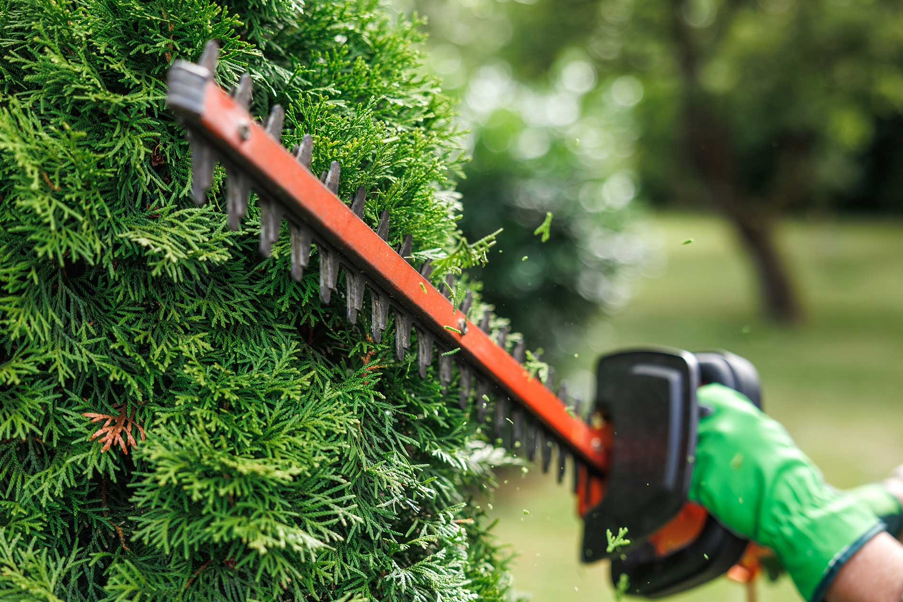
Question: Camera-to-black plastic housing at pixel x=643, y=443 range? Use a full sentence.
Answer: The z-distance from the camera to the black plastic housing at pixel x=643, y=443 is 96.8 cm.

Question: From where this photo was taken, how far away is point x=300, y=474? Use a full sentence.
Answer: Point x=300, y=474 appears at a camera distance of 73.0 cm.

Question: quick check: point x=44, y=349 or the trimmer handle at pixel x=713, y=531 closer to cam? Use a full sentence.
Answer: When point x=44, y=349 and the trimmer handle at pixel x=713, y=531 are compared by distance to the camera, the closer is point x=44, y=349.

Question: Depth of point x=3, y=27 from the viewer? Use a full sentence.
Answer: The photo places point x=3, y=27 at a depth of 73.5 cm.

